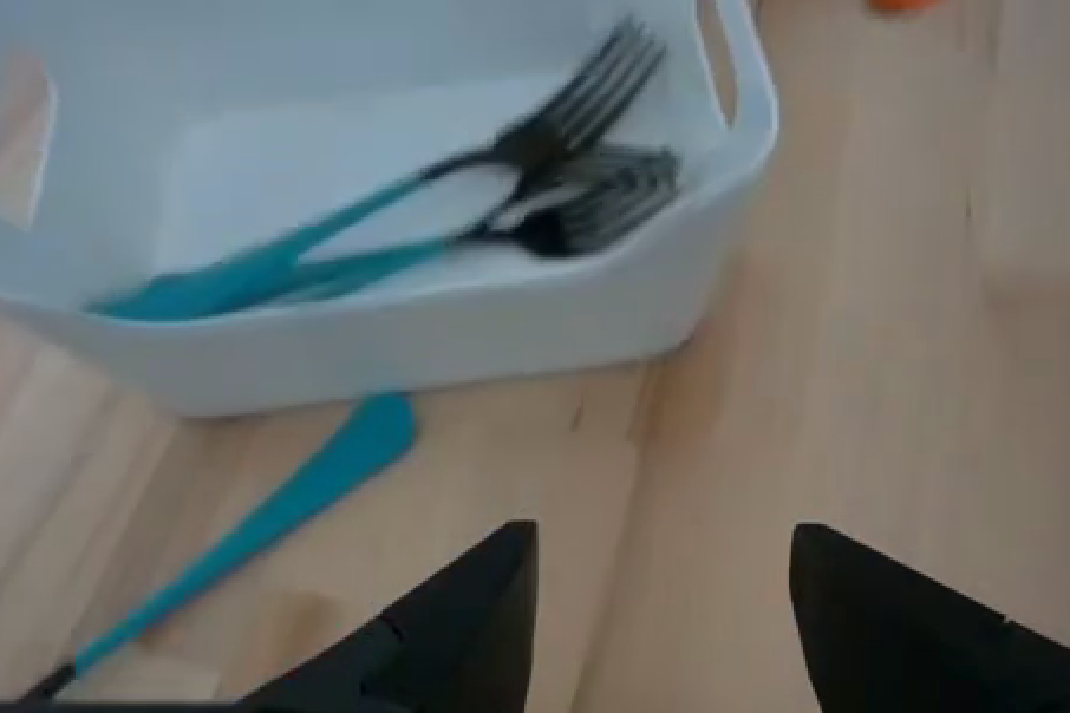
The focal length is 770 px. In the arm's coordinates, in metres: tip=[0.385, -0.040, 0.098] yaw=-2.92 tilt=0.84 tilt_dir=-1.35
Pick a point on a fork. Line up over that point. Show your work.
Fork: pixel (570, 121)
Where the gripper would land: (646, 688)
Gap right in the image ≈ -0.022 m
Gap up in the image ≈ 0.185 m
Image right, in the arm's axes = (cos(yaw), sin(yaw)) = (cos(-2.92), sin(-2.92)) = (-0.976, -0.220)
Image up, in the arm's axes = (-sin(yaw), cos(yaw)) = (0.220, -0.976)
Move = gap right × image right + gap up × image up = -0.022 × (-0.976, -0.220) + 0.185 × (0.220, -0.976) = (0.062, -0.176) m
Target = tip + move = (0.385, -0.040) + (0.062, -0.176) = (0.447, -0.216) m
Length of the move = √(0.062² + (-0.176)²) = 0.187 m
Lined up before the move (within 0.02 m)? 0.187 ≥ 0.02, so no
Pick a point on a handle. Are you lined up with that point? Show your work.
Handle: pixel (372, 440)
Where the gripper would land: (646, 688)
Gap right in the image ≈ -0.079 m
Gap up in the image ≈ 0.069 m
Image right, in the arm's axes = (cos(yaw), sin(yaw)) = (cos(-2.92), sin(-2.92)) = (-0.976, -0.220)
Image up, in the arm's axes = (-sin(yaw), cos(yaw)) = (0.220, -0.976)
Move = gap right × image right + gap up × image up = -0.079 × (-0.976, -0.220) + 0.069 × (0.220, -0.976) = (0.092, -0.050) m
Target = tip + move = (0.385, -0.040) + (0.092, -0.050) = (0.477, -0.090) m
Length of the move = √(0.092² + (-0.050)²) = 0.105 m
Lined up (within 0.02 m)? 0.105 ≥ 0.02, so no
